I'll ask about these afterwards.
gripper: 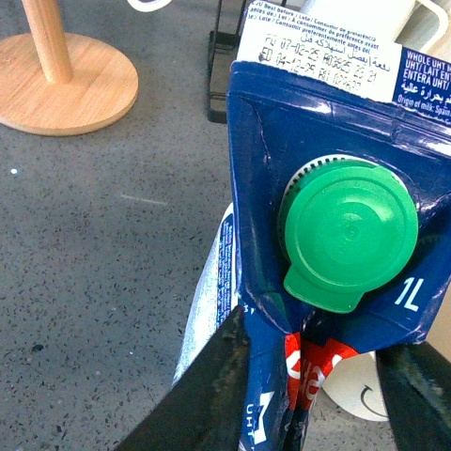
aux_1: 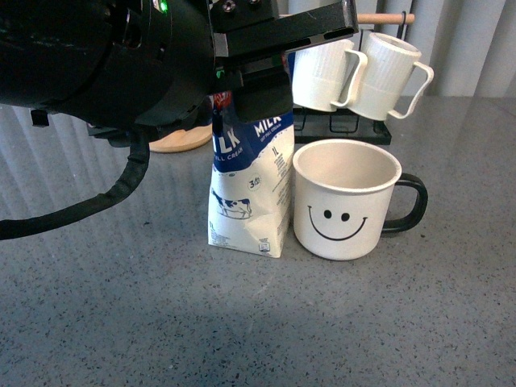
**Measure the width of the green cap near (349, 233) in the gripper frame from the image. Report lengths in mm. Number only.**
28

